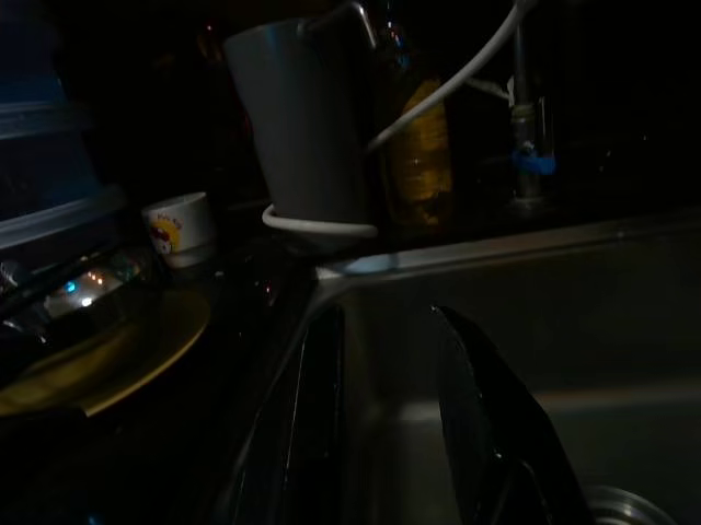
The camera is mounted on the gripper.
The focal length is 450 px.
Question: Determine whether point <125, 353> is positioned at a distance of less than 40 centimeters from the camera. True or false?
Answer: true

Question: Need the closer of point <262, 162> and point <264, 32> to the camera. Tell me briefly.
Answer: Point <264, 32> is closer.

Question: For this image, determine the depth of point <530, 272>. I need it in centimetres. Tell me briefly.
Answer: Around 47 centimeters.

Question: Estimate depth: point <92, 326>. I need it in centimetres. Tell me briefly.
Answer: Its depth is about 28 centimeters.

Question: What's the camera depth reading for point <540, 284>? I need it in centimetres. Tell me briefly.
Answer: About 47 centimeters from the camera.

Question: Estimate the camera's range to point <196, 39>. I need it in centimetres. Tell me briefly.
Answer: Close to 55 centimeters.

